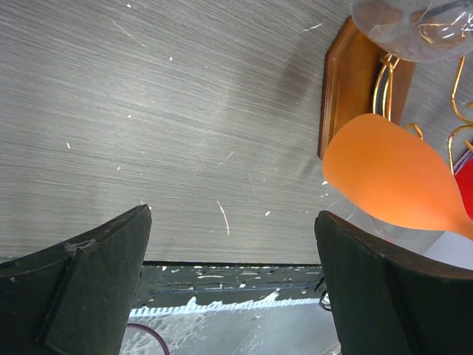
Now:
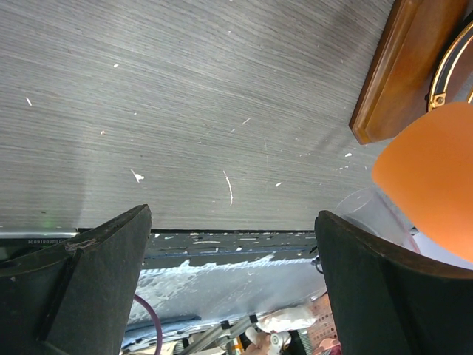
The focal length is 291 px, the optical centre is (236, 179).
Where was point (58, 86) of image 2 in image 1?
[89, 133]
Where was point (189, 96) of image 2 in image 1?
[183, 136]
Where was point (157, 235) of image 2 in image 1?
[164, 268]
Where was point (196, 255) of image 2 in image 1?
[202, 291]
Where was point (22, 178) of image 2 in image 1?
[56, 210]
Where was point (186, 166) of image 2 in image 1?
[185, 197]
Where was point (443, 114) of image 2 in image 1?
[358, 121]
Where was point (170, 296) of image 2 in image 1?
[180, 344]
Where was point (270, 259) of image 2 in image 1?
[276, 299]
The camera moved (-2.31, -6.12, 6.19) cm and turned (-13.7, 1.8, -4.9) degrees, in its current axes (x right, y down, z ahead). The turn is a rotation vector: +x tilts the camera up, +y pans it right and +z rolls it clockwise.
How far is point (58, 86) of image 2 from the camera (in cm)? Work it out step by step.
Match in image 1: (89, 133)
Lens distortion: small
Without the rotation = (89, 133) rotated by (13.7, -1.8, 4.9) degrees = (73, 41)
Parallax in y = 41 − 86 = -45 px
Pixels from centre = 41 − 179 = -138 px
Depth = (focal length × move down − pixels from centre × move ahead) ÷ parallax = (291 × (-6.12) − (-138) × 6.19) ÷ (-45) = (-1780.92 − (-854.22)) ÷ (-45) = -926.7 ÷ (-45) = 20.6 cm
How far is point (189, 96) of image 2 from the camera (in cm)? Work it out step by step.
Match in image 1: (183, 136)
Lens distortion: small
Without the rotation = (183, 136) rotated by (13.7, -1.8, 4.9) degrees = (177, 55)
Parallax in y = 55 − 96 = -41 px
Pixels from centre = 55 − 179 = -124 px
Depth = (focal length × move down − pixels from centre × move ahead) ÷ parallax = (291 × (-6.12) − (-124) × 6.19) ÷ (-41) = (-1780.92 − (-767.56)) ÷ (-41) = -1013.36 ÷ (-41) = 24.7 cm
